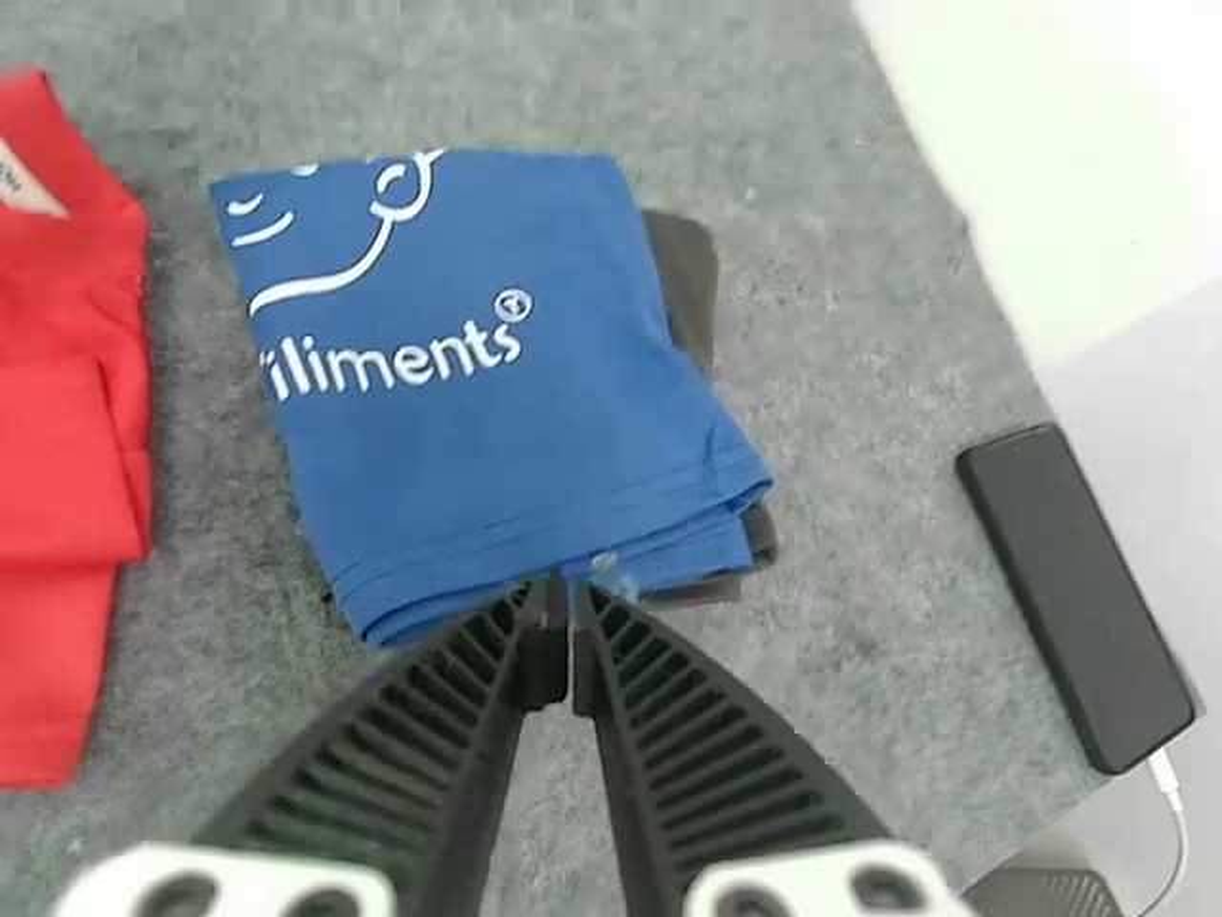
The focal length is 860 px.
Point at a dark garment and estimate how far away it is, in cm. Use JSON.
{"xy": [688, 270], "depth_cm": 34.6}
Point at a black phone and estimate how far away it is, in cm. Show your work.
Position in the image: (1077, 595)
Edge pixels: (1006, 435), (1150, 751)
Apparent size = √((1150 − 1006)² + (751 − 435)²) = 347 px
Real size ≈ 16.4 cm
Distance = focal length × real size ÷ apparent size = 860 × 16.4 ÷ 347 = 40.6 cm
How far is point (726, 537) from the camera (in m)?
0.298
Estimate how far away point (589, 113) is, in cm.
40.0
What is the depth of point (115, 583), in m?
0.248
